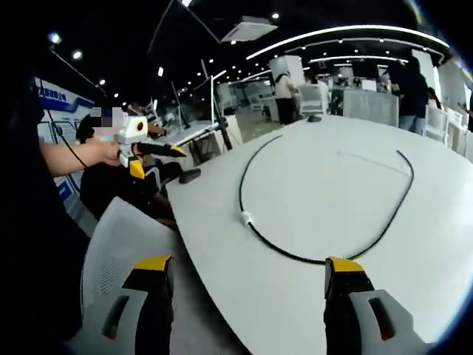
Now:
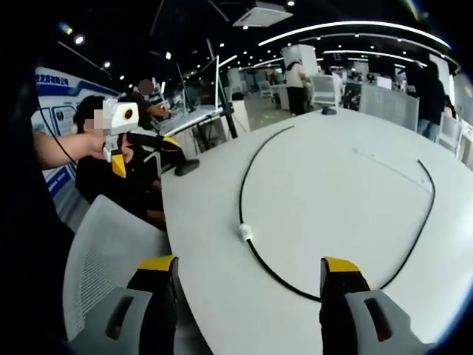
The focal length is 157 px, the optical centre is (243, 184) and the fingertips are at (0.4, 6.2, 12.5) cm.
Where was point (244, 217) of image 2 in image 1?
[244, 208]
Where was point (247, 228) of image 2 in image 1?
[247, 214]
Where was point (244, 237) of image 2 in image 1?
[246, 221]
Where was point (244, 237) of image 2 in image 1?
[246, 221]
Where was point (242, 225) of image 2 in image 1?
[243, 213]
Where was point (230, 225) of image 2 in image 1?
[233, 216]
